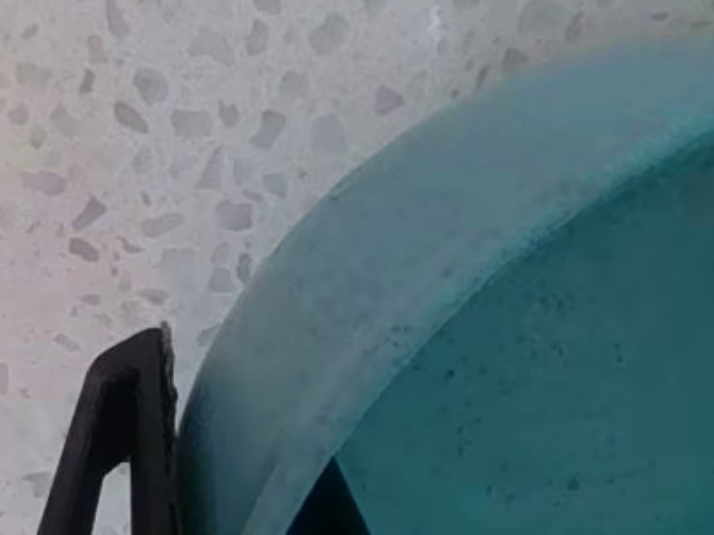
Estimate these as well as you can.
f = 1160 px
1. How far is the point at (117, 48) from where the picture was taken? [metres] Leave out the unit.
0.133
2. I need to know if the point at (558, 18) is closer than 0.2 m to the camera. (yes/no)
Yes
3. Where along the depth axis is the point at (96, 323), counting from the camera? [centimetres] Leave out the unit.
14.1
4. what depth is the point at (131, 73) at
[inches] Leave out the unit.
5.3
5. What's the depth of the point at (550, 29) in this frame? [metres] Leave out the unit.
0.151
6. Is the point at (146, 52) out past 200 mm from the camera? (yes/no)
No
